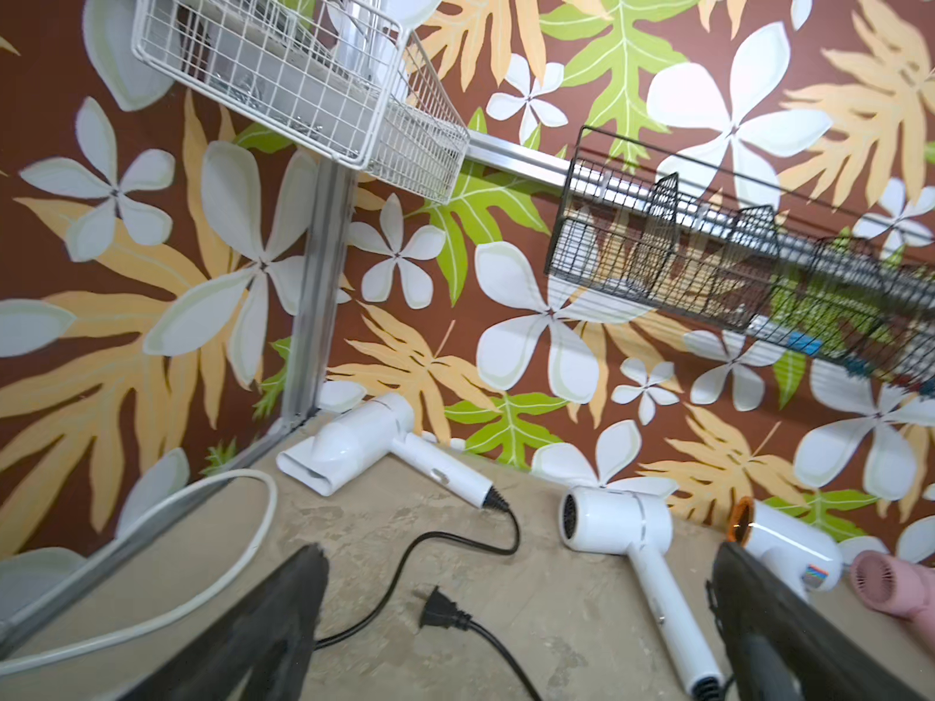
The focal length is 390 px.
* **the small black plug near (442, 614) from gripper fingertips:** 28 centimeters
